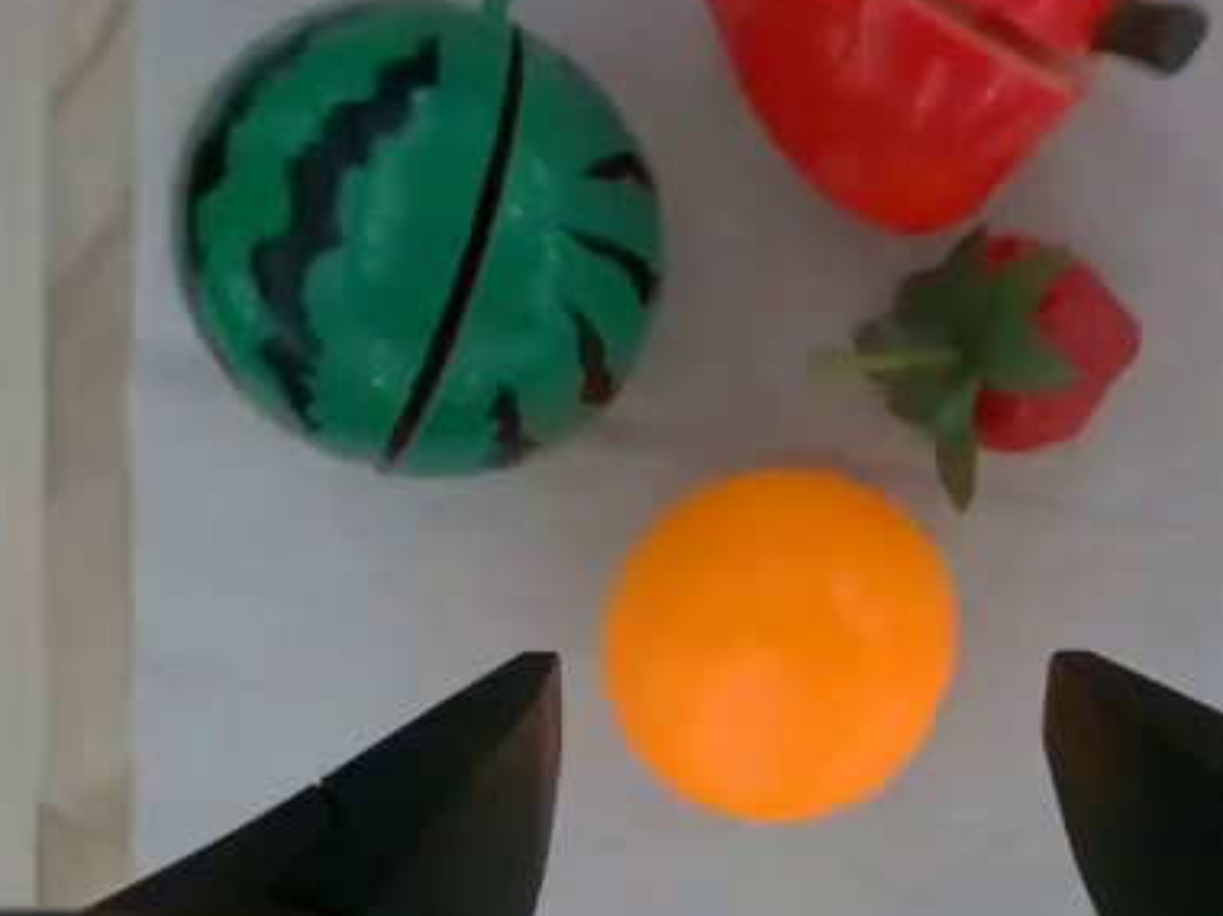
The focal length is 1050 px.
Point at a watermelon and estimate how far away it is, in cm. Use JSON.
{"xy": [417, 198], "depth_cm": 11.3}
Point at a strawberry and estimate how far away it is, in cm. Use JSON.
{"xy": [998, 349], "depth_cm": 14.4}
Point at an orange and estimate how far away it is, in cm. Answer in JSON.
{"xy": [782, 614], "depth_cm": 14.4}
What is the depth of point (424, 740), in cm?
8.2
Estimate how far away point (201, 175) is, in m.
0.117
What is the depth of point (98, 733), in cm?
19.9
